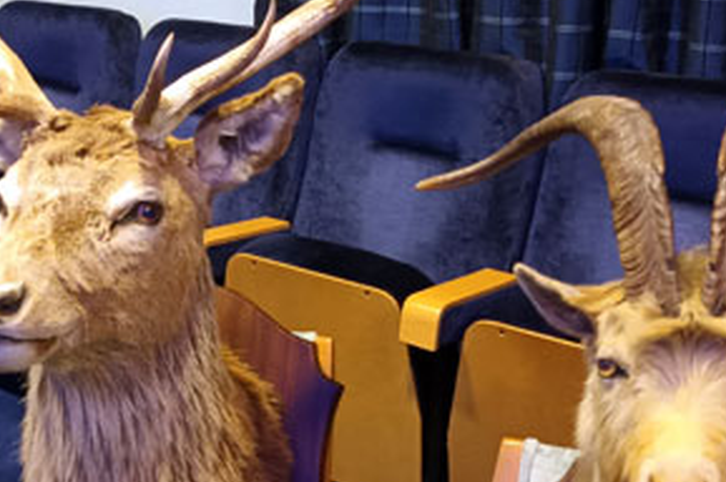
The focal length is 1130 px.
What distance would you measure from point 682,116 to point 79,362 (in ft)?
4.62

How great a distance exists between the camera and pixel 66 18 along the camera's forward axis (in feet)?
10.2

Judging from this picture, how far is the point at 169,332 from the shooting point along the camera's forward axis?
3.65ft

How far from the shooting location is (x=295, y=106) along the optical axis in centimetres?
118

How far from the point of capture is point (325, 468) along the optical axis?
1.25 meters

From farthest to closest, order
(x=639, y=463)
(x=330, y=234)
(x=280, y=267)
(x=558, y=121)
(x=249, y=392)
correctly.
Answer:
(x=330, y=234) > (x=280, y=267) > (x=249, y=392) > (x=558, y=121) > (x=639, y=463)

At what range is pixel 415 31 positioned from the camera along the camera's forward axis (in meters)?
2.85

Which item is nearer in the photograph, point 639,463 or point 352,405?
point 639,463

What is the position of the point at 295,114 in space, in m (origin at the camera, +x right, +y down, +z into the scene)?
(-0.07, -0.13, 1.17)

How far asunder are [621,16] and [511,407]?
1003mm

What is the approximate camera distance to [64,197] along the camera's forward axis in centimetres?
106

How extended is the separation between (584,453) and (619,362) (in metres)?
0.09

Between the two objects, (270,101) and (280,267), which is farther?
(280,267)

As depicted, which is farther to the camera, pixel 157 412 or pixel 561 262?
pixel 561 262

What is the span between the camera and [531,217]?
241 cm

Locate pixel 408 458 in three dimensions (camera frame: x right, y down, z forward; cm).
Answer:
(8, 40, 213)

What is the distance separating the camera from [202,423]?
114 cm

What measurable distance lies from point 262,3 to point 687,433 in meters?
2.37

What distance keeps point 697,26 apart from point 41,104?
1664 millimetres

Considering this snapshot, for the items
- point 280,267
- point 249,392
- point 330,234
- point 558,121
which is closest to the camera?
point 558,121

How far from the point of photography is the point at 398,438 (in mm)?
2117

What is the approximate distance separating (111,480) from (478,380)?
0.92 m

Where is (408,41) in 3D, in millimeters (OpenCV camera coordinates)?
(114, -507, 2870)
